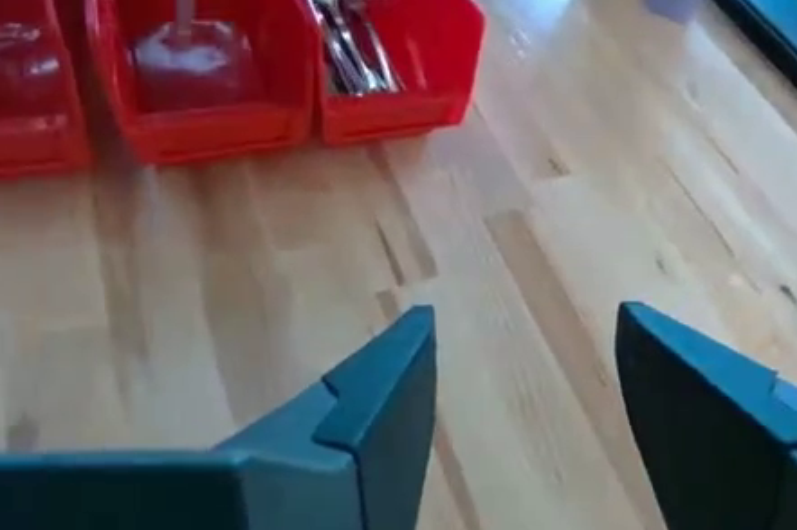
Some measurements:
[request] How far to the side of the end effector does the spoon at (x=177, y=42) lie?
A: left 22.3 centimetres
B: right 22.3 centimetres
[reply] A
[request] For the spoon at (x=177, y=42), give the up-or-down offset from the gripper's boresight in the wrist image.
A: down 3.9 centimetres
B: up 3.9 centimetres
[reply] B
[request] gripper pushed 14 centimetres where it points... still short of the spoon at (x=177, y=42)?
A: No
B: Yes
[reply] B
